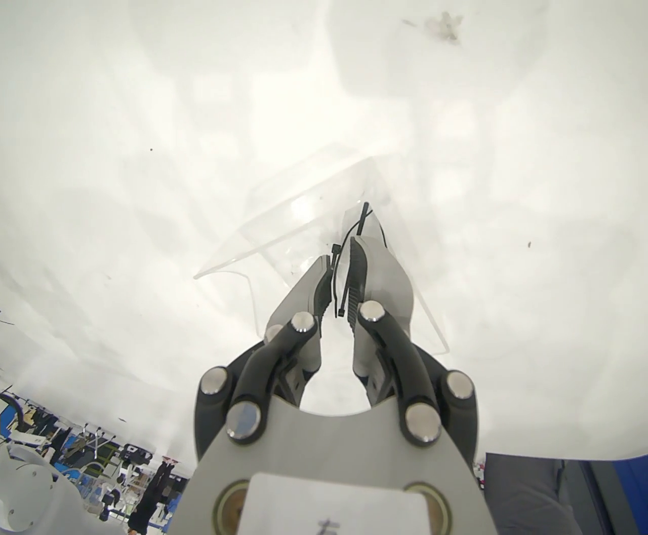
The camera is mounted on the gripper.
What depth would a depth sensor at the camera report for the white label located at (329, 505)?
[A] 4 centimetres [B] 8 centimetres [C] 14 centimetres [D] 24 centimetres
A
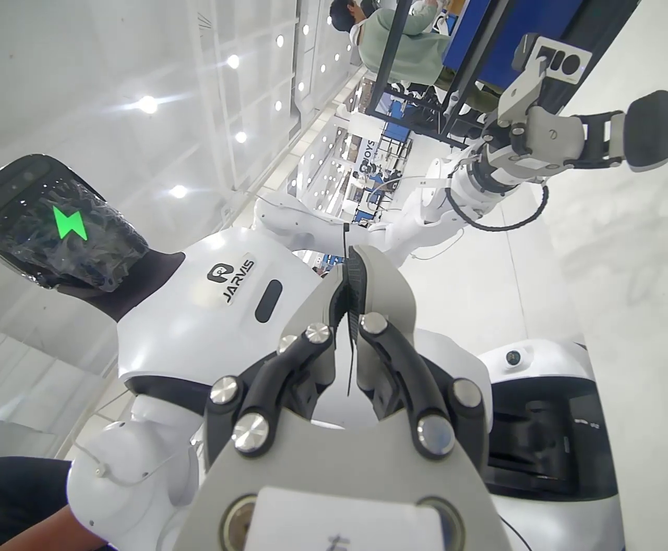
What depth would a depth sensor at the camera report for point (353, 89)?
[A] 1344 centimetres [B] 2708 centimetres [C] 331 centimetres [D] 667 centimetres
D
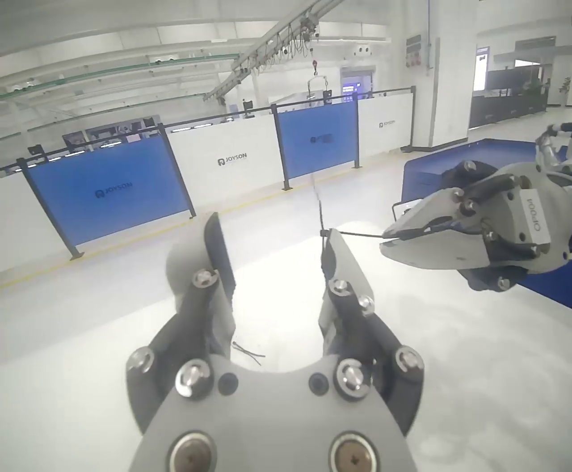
What depth would a depth sensor at the camera report for point (68, 96)?
[A] 757 centimetres [B] 378 centimetres
B
